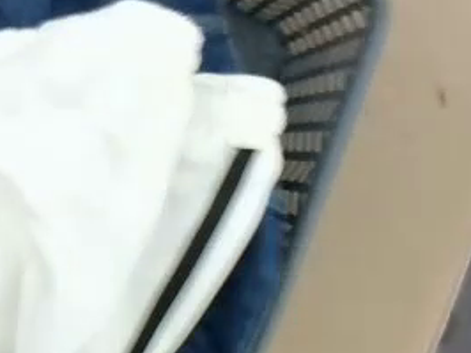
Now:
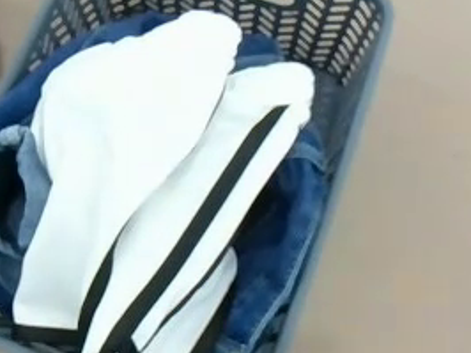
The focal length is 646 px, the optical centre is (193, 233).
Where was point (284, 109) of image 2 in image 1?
[251, 154]
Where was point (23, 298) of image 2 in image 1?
out of view
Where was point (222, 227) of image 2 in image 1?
[178, 329]
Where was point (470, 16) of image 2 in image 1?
out of view
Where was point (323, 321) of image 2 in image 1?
hidden
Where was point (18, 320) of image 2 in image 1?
out of view
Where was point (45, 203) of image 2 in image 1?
out of view
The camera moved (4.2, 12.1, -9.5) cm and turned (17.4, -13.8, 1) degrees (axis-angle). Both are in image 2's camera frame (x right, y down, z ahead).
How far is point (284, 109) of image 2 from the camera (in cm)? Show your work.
Same point in image 1: (251, 154)
Lens distortion: small
With the camera's turn undone = (251, 154) rotated by (-17.4, 13.8, -1) degrees = (417, 351)
Shift in y = 351 - 109 = 242 px
Pixels from centre = 351 - 233 = 118 px
Depth = (focal length * move down - pixels from centre * move ahead) / shift = (646 * 12.1 - 118 * (-9.5)) / 242 = (7816.6 - (-1121)) / 242 = 8937.6 / 242 = 36.9 cm
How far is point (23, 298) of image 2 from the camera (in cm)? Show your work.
Same point in image 1: out of view, so can't triangulate
Estimated depth ≈ 37.6 cm
